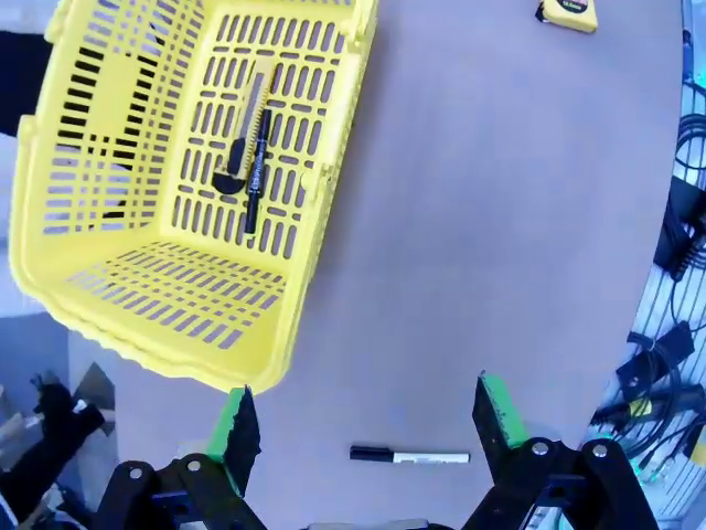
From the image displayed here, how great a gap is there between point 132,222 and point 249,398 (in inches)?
12.68

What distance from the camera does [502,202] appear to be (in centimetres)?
36.5

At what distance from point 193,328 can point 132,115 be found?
0.221 m

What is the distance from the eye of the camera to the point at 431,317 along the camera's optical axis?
0.393 meters

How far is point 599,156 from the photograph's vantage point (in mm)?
340

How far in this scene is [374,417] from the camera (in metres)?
0.420

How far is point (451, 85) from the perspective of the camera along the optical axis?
35.4 cm

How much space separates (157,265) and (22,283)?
13.1 cm

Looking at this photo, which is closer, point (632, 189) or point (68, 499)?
point (632, 189)

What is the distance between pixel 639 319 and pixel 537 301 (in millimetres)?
277

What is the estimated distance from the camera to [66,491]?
1.866 m

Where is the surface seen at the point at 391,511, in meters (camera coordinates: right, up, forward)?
(0.050, -0.306, 0.438)

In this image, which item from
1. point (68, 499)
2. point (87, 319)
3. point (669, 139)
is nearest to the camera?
point (87, 319)

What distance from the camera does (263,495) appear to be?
464 mm

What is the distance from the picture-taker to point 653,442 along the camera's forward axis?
0.472m

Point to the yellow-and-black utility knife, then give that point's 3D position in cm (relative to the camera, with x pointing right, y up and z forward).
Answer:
(255,93), at (-9.8, 17.9, 37.0)

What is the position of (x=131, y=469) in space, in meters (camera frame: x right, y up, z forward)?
(-0.058, -0.052, 0.084)

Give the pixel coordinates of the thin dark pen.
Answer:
(255, 188)
